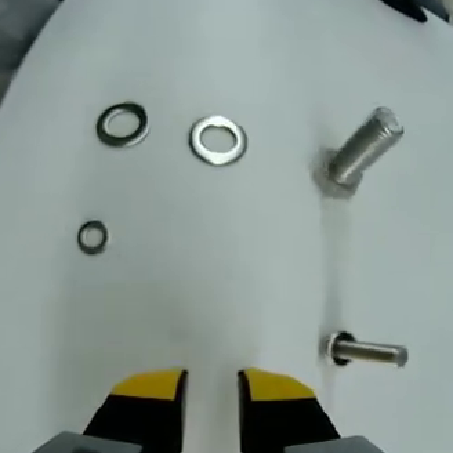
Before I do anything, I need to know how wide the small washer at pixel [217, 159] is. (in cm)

3.6 centimeters.

